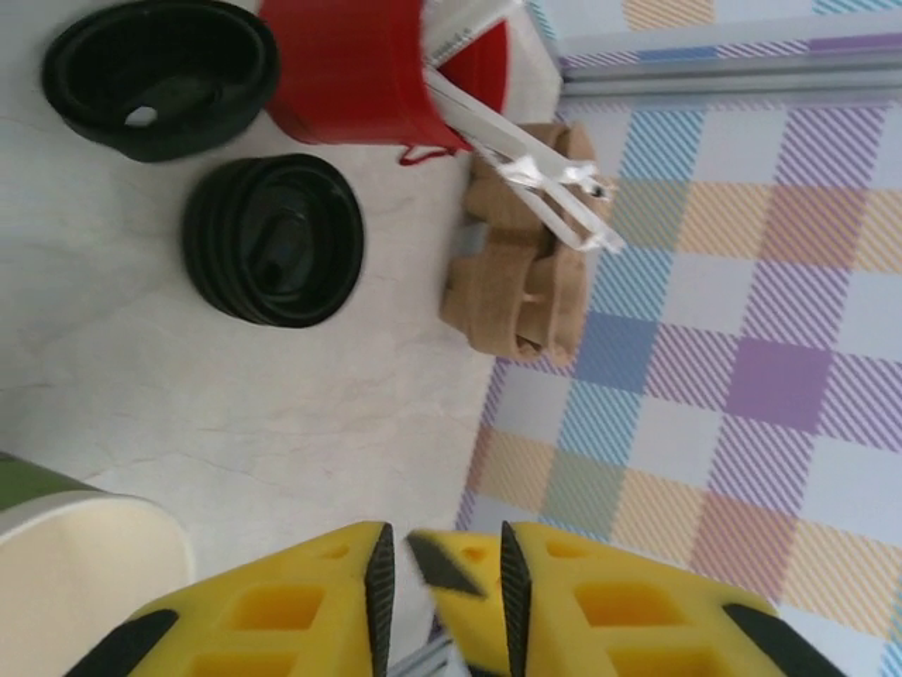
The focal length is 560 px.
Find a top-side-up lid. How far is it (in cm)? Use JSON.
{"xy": [275, 240], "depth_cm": 30.0}
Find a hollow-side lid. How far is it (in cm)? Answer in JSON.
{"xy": [157, 78], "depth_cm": 25.8}
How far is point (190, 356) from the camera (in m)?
0.311
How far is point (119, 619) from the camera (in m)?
0.209
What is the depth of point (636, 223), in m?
0.686
